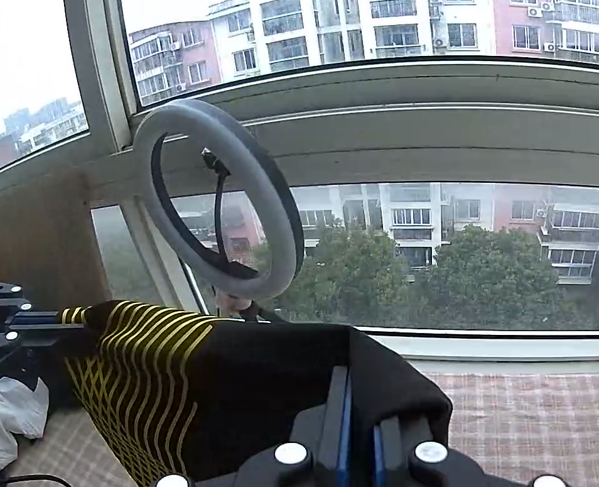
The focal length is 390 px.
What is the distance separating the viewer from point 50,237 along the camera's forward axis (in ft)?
2.108

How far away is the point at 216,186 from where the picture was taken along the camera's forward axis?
46.3 cm

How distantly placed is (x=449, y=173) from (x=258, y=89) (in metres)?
0.262

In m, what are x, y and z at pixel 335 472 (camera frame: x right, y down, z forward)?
(0.006, 0.044, 0.066)

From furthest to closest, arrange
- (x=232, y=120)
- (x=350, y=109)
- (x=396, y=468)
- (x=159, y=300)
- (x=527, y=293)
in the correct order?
(x=159, y=300) > (x=527, y=293) > (x=350, y=109) > (x=232, y=120) > (x=396, y=468)

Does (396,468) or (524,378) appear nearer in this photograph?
(396,468)

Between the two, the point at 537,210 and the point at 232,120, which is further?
the point at 537,210

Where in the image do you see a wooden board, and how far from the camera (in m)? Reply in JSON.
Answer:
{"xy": [40, 241], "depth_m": 0.663}

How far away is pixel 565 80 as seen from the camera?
0.340 m

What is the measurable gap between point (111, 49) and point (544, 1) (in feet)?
2.076

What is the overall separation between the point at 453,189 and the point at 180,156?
37.4 cm

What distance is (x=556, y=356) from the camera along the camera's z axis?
1.634 feet

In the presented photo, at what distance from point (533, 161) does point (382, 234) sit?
24.8cm

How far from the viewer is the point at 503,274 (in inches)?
20.35

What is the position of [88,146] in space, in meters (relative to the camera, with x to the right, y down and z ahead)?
(-0.369, -0.169, 0.580)

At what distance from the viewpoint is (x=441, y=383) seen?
53.8 cm

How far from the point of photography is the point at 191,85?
55.4cm

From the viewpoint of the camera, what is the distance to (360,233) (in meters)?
0.567

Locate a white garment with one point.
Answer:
[5,417]
